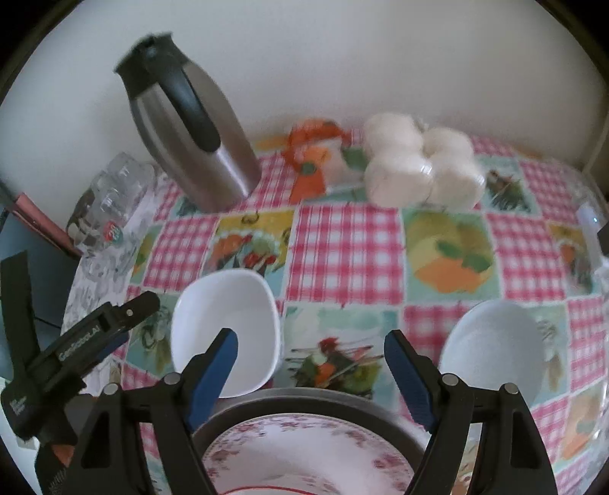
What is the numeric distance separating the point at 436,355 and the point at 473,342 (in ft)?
0.136

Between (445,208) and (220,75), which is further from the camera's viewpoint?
(220,75)

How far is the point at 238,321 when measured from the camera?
24.4 cm

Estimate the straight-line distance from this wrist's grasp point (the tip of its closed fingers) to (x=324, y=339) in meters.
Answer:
0.098

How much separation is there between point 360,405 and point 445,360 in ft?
0.231

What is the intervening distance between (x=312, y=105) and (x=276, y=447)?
477 millimetres

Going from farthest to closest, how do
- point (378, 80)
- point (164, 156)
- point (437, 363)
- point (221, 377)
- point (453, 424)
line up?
point (378, 80) → point (164, 156) → point (437, 363) → point (221, 377) → point (453, 424)

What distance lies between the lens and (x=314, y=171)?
0.866ft

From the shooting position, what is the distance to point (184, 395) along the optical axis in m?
0.064

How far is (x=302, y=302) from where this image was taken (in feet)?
0.790

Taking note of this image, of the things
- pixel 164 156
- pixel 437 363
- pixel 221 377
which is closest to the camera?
pixel 221 377

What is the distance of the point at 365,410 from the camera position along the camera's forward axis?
0.455 feet

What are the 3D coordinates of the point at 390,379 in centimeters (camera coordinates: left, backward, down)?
(-7.5, -19.0, 10.3)

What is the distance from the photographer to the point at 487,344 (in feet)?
0.507

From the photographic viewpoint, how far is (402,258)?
23.4 cm

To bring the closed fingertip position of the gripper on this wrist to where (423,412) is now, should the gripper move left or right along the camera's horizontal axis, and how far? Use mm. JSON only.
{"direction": "right", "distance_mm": 40}

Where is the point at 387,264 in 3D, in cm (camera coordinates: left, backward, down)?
(-8.2, -23.6, -0.4)

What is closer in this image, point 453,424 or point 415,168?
point 453,424

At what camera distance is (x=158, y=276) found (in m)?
0.303

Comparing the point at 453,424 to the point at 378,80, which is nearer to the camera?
the point at 453,424

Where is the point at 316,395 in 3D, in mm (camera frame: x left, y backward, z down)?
(-6, -149, 90)

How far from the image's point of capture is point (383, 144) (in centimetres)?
22.4

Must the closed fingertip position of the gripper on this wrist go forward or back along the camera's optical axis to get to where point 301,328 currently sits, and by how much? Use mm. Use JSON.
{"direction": "forward", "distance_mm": 100}

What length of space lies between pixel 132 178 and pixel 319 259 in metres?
0.456

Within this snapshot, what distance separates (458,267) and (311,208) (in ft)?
0.624

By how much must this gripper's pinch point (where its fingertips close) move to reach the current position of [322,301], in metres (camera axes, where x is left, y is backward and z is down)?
(-0.013, -0.107, -0.002)

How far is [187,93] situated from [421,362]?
256 mm
